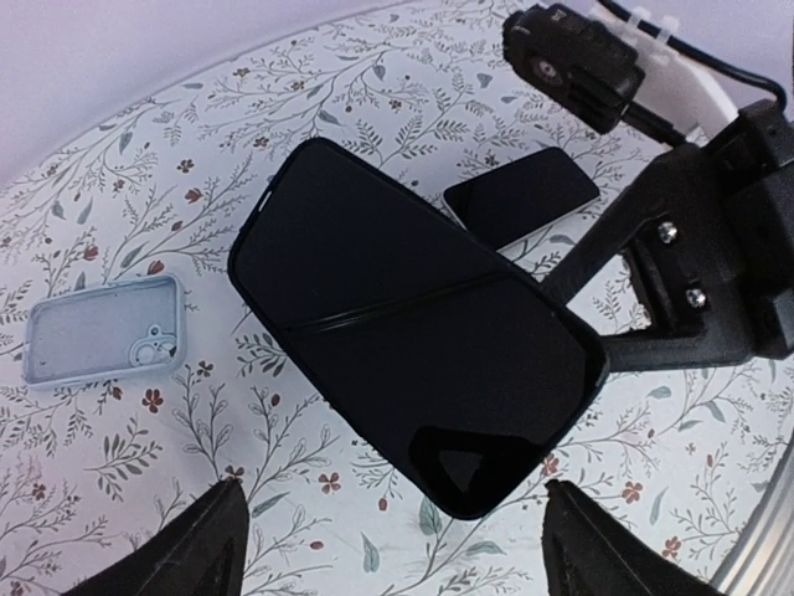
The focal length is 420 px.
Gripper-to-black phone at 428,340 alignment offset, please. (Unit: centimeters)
Move the gripper 1.0 cm to the right and 1.7 cm up.

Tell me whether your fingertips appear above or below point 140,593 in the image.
In the image, the fingertips are above point 140,593.

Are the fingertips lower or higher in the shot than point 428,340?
The fingertips are lower in the shot.

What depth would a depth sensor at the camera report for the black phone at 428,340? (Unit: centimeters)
Maybe 13.1 cm.

